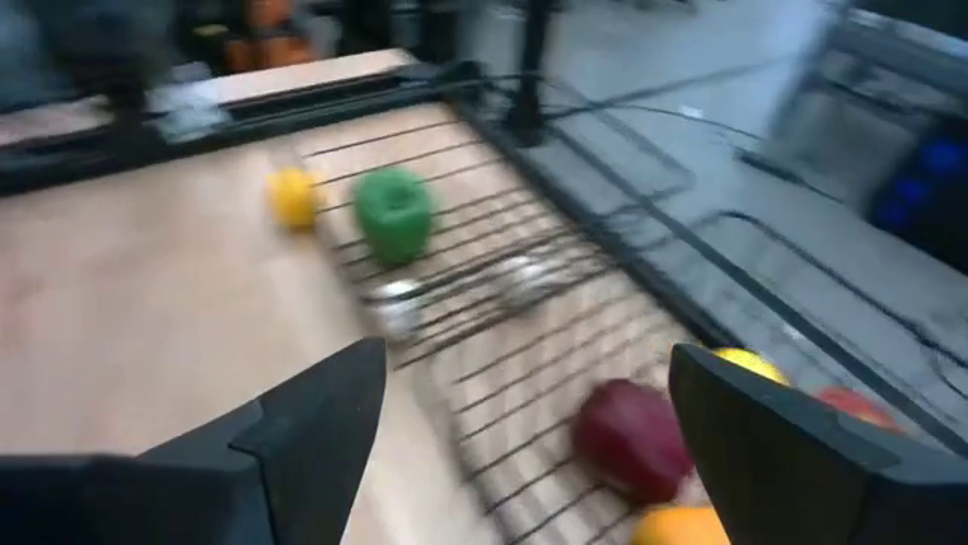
What is the projected distance from the fingertips to the lemon @ (294, 197) along the approach direction?
A) 170 mm
B) 371 mm
=> B
Where's the lemon @ (294, 197) relative to the claw, left or right?
A) left
B) right
=> A
Let me know the depth of the green pepper @ (390, 197).
A) 426 mm
B) 618 mm
=> A
Can you confirm the jaws are lined up with the green pepper @ (390, 197) to within 40 mm?
A) No
B) Yes
=> A
